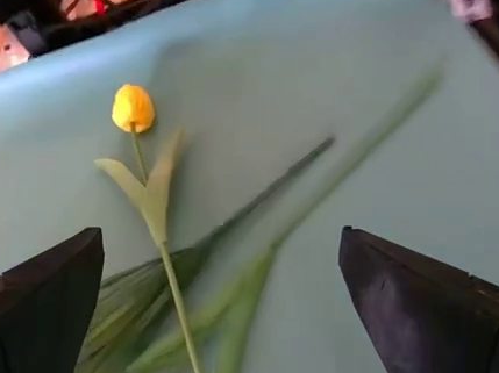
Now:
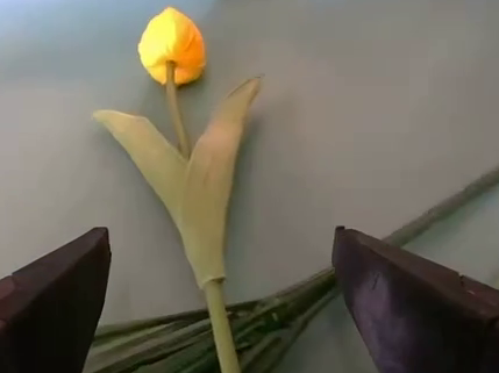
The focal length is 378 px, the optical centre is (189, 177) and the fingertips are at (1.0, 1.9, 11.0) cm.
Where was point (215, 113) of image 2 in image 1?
[158, 155]
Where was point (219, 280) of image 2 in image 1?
[169, 243]
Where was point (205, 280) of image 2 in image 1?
[159, 243]
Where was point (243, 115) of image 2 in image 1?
[173, 155]
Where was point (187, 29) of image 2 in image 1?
[138, 100]
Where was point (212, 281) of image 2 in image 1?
[166, 244]
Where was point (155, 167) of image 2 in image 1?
[131, 189]
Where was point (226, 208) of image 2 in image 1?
[167, 209]
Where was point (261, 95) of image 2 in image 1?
[186, 135]
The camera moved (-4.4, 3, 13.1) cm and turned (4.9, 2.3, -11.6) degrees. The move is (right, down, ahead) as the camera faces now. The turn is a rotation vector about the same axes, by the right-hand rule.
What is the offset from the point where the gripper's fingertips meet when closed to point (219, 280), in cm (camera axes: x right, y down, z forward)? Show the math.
Match in image 1: (169, 243)
Lens distortion: small
Corrected for the turn = (169, 243) rotated by (-4.9, -2.3, 11.6) degrees = (137, 270)
Shift in x = 137 - 219 = -82 px
Pixels from centre = 137 - 189 = -52 px
Depth = (focal length * move right - pixels from centre * move ahead) / shift = (378 * (-4.4) - (-52) * 13.1) / (-82) = (-1663.2 - (-681.2)) / (-82) = -982 / (-82) = 12.0 cm
Right of the camera = (x - centre x) * depth / focal length = (219 - 189) * 12.0 / 378 = 1.0 cm
Down from the camera = (y - centre y) * depth / focal length = (280 - 177) * 12.0 / 378 = 3.3 cm
Offset = (right, down, depth) - fingertips = (1.0, 3.3, 12.0) - (1.0, 1.9, 11.0) = (0.0, 1.4, 1.0) cm
Between the fingers? maybe
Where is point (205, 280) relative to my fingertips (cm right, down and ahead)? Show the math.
Match in image 1: (159, 243)
Lens distortion: small
Corrected for the turn = (159, 243) rotated by (-4.9, -2.3, 11.6) degrees = (127, 268)
Shift in x = 127 - 205 = -78 px
Pixels from centre = 127 - 189 = -62 px
Depth = (focal length * move right - pixels from centre * move ahead) / shift = (378 * (-4.4) - (-62) * 13.1) / (-78) = (-1663.2 - (-812.2)) / (-78) = -851 / (-78) = 10.9 cm
Right of the camera = (x - centre x) * depth / focal length = (205 - 189) * 10.9 / 378 = 0.5 cm
Down from the camera = (y - centre y) * depth / focal length = (280 - 177) * 10.9 / 378 = 3.0 cm
Offset = (right, down, depth) - fingertips = (0.5, 3.0, 10.9) - (1.0, 1.9, 11.0) = (-0.5, 1.1, -0.1) cm
Between the fingers? yes
